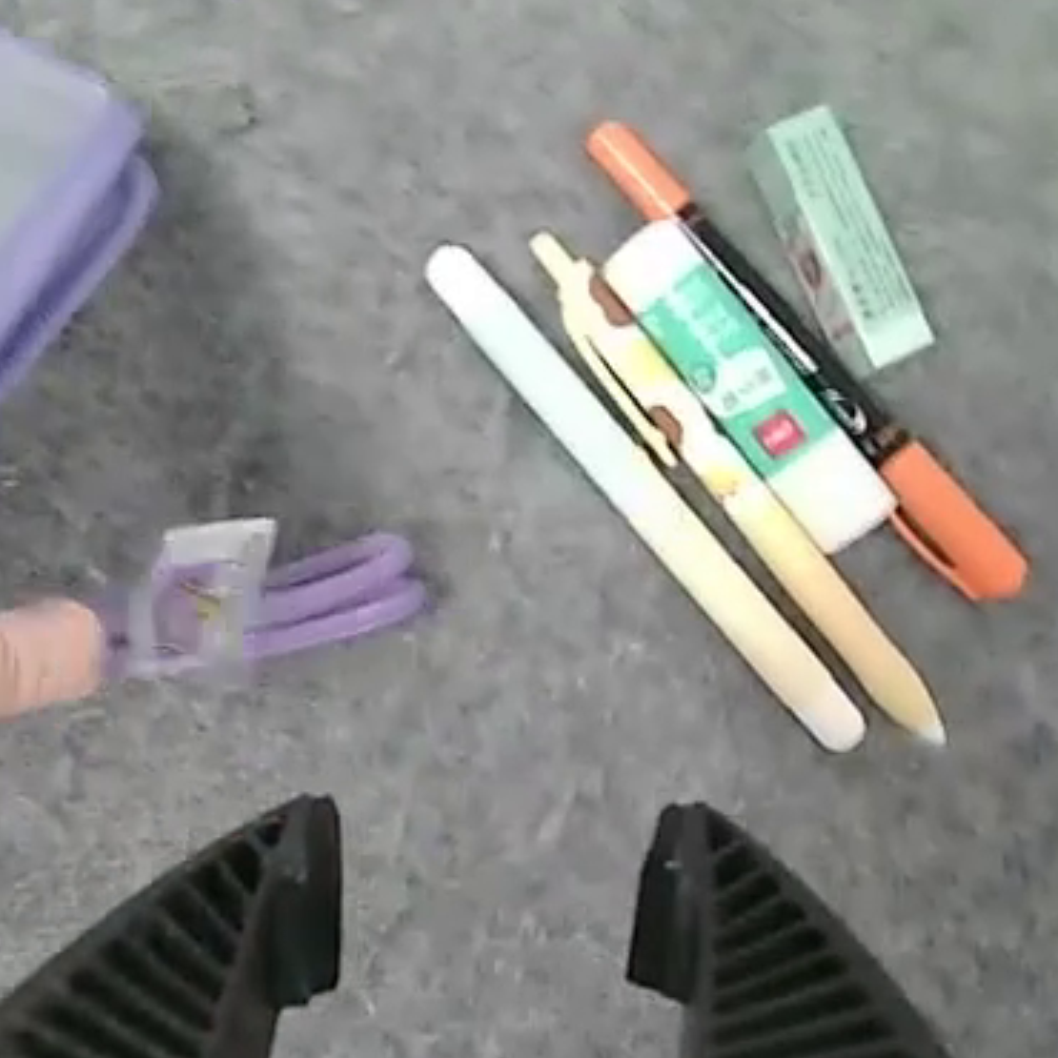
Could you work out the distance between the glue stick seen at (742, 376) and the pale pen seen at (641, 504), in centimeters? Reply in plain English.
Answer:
The pale pen lies at a distance from the glue stick of about 3.5cm.
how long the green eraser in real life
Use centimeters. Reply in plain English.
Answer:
The physical length of the green eraser comes to roughly 6.0cm.
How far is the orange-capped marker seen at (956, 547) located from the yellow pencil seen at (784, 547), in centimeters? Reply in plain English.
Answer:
The estimated distance from the yellow pencil to the orange-capped marker is 3.8cm.
